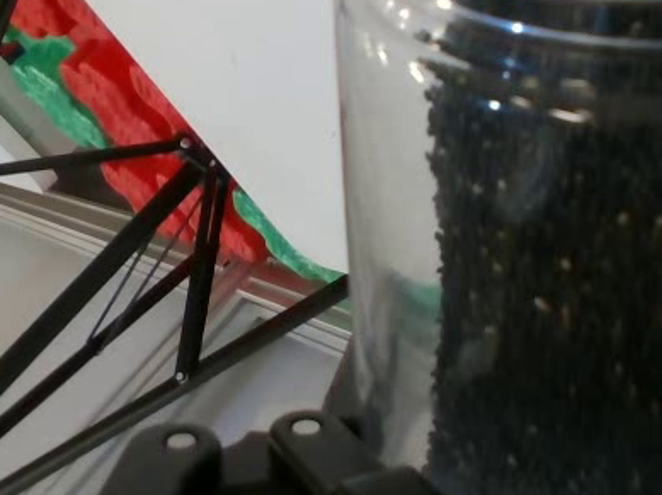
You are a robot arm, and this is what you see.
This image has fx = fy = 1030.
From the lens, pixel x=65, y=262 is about 167 cm away.
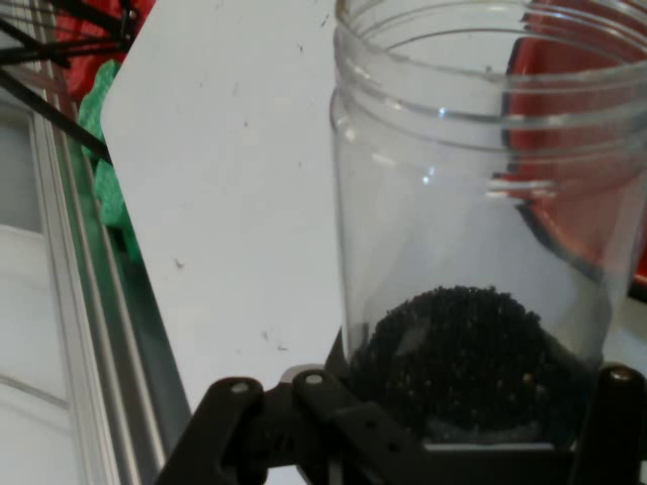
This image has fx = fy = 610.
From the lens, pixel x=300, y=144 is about 41 cm away.
